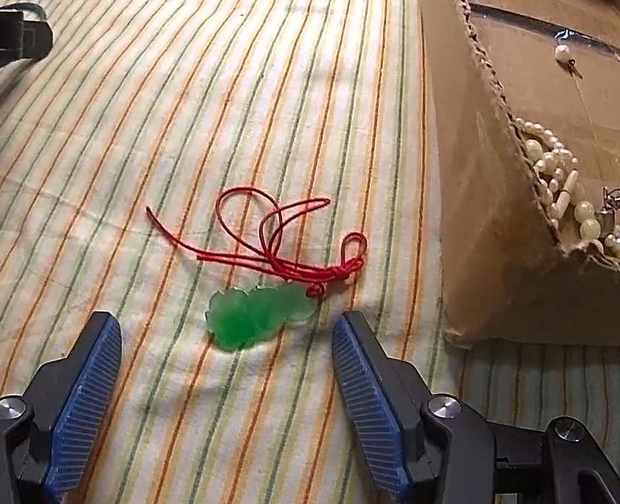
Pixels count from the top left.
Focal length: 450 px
How much more remote from the camera is the point at (217,79) than the point at (130,458), in mm? Number only.
62
I'm wondering how far the point at (492,2) is from the point at (103,385). Report lengths in mm. Number only.
242
Let me know the depth of the point at (115,420). Report lengths in mm. Number only.
108
how far is the point at (115,420) from the point at (217,79) in real life
Report lengths in mm. Number only.
130
the point at (492,2) vs the point at (153,467), which is further away
point at (492,2)
